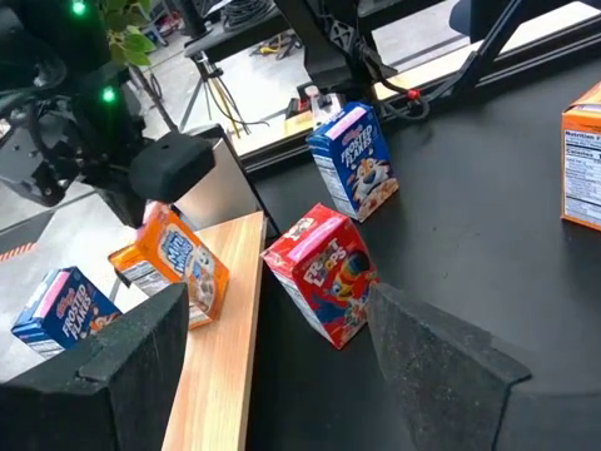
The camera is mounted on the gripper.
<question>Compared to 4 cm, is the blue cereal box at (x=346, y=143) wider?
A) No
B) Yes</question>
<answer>B</answer>
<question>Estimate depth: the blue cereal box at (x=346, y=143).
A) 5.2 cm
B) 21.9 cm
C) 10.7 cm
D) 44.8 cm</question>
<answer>D</answer>
